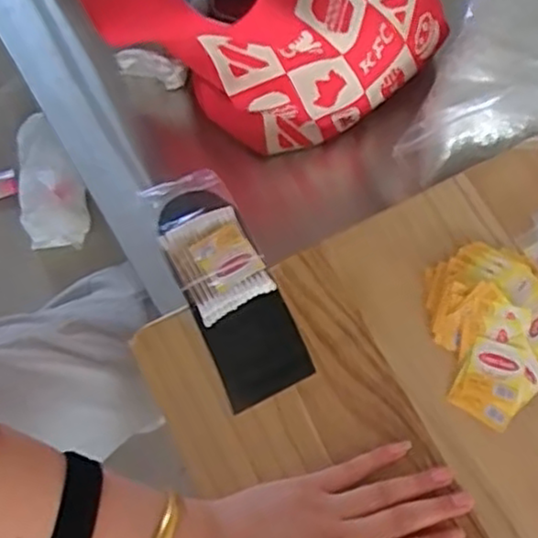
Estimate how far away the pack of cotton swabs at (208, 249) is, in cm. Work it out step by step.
Opposite edges: (169, 182), (237, 310)
Real span ~ 10.9 cm
Span in the image = sqrt((237 - 169)**2 + (310 - 182)**2) = 145 px
Focal length ~ 700 px
Distance = focal length * real span / span in the image = 700 * 10.9 / 145 = 52.6 cm
